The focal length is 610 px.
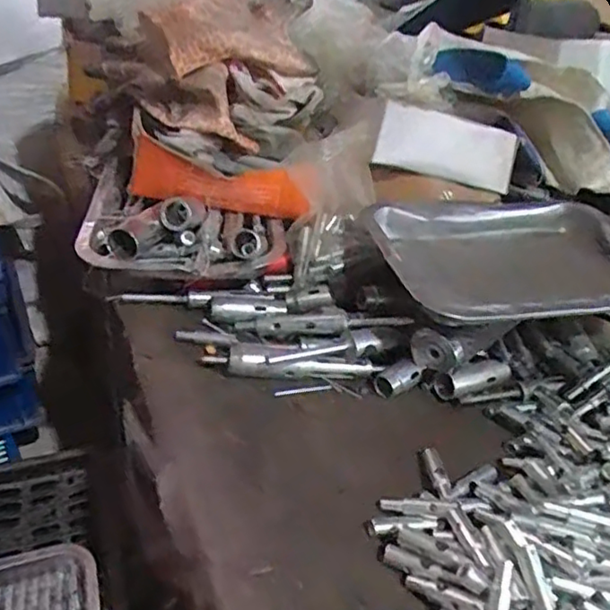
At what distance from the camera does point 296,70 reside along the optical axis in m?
0.606

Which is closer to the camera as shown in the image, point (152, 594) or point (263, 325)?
point (263, 325)

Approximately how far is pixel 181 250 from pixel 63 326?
87.1cm

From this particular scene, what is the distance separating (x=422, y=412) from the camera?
0.504m

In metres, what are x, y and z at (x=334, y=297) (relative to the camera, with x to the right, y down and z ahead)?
(0.028, -0.007, 0.591)

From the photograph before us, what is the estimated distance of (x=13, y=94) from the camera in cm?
98.9

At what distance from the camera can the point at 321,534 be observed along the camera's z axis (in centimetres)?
40.5

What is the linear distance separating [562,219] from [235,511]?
17.76 inches

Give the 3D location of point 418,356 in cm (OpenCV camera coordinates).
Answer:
(9.4, 4.3, 50.9)

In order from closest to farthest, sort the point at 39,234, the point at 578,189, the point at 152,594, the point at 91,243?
the point at 91,243 < the point at 578,189 < the point at 152,594 < the point at 39,234

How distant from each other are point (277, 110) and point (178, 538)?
38.5 centimetres

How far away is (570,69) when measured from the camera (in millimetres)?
647

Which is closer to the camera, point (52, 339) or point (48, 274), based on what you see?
point (48, 274)

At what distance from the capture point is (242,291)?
575 mm

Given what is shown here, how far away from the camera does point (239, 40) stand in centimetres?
58.0

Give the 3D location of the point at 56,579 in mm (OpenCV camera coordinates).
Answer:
(-273, 303, 677)

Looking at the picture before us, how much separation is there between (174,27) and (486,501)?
0.465 meters

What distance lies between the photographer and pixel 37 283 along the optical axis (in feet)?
3.954

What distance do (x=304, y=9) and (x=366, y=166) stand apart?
209mm

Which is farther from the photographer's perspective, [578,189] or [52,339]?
[52,339]

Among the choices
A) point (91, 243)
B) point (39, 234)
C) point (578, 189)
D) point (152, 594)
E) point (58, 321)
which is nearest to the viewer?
point (91, 243)

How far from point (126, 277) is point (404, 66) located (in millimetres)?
356

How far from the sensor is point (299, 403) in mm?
497
